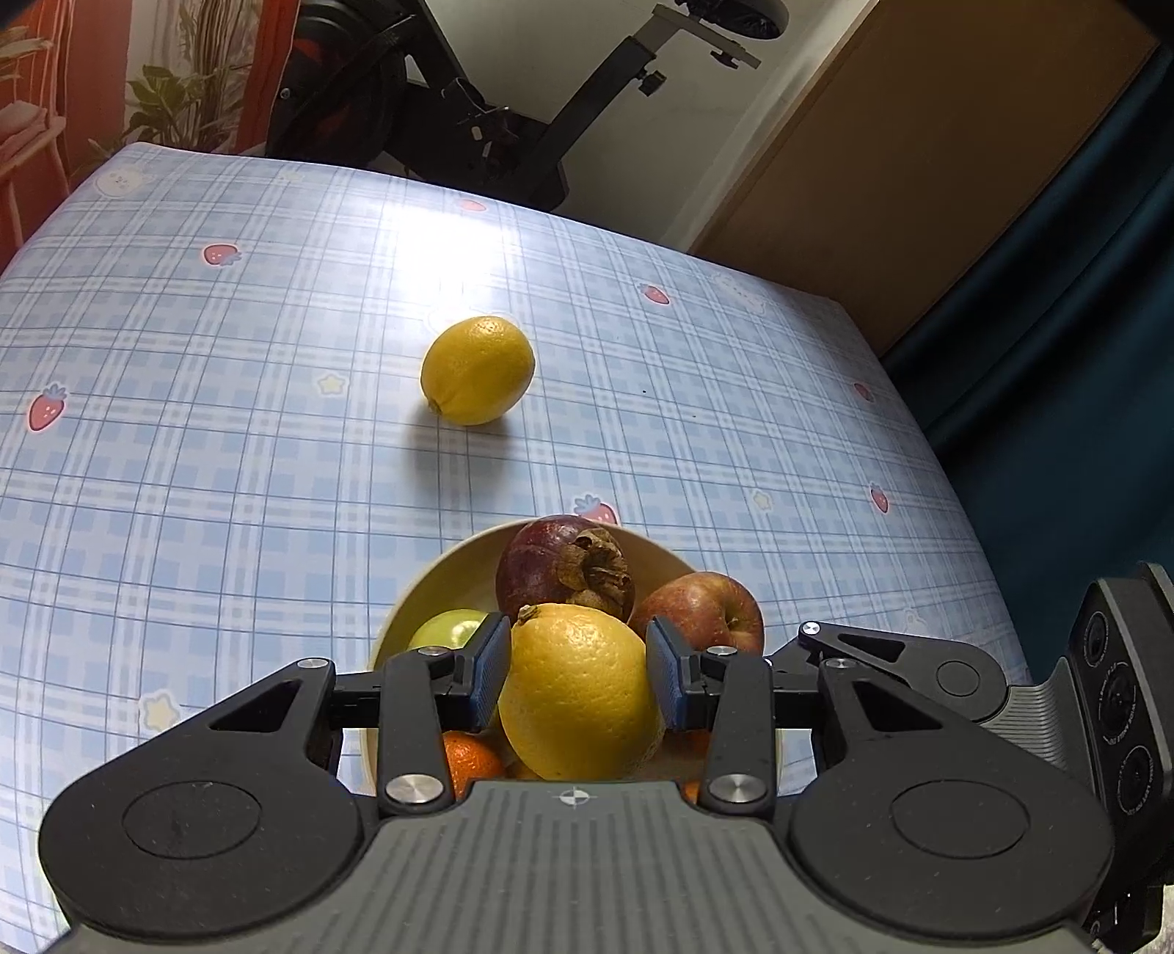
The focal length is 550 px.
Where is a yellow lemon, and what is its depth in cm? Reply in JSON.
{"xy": [478, 365], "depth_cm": 25.7}
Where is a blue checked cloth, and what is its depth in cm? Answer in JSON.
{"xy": [242, 478], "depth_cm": 20.5}
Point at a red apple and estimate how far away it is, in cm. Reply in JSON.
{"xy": [711, 607], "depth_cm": 20.8}
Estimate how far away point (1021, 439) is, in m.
0.522
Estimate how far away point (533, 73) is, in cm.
101.6
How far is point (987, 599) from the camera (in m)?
0.430
